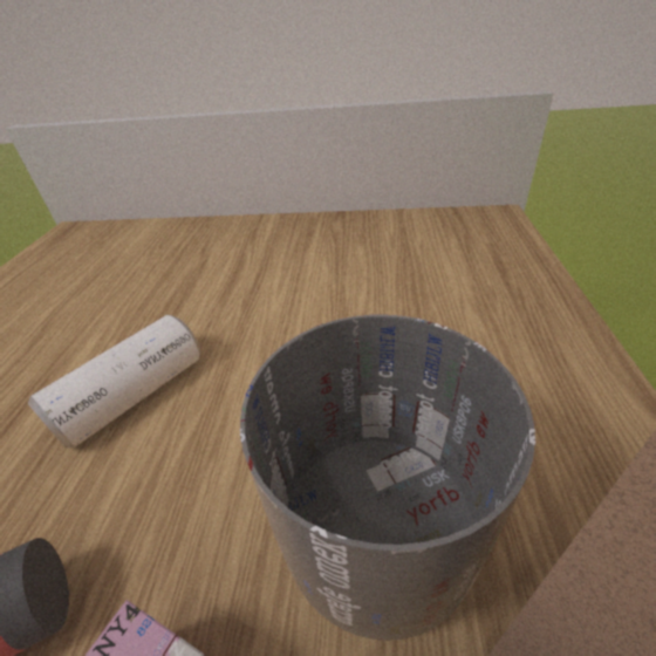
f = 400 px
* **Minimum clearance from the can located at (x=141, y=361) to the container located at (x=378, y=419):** 0.155 m
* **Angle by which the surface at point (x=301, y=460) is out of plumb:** 2°
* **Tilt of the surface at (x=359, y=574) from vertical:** 0°
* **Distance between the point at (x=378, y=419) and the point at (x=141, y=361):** 0.209 m
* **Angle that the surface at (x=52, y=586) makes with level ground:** 90°
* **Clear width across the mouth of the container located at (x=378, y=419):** 0.129 m
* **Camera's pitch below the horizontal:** 39°
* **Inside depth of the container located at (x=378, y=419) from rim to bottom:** 0.122 m
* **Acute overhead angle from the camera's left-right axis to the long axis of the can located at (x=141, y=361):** 51°
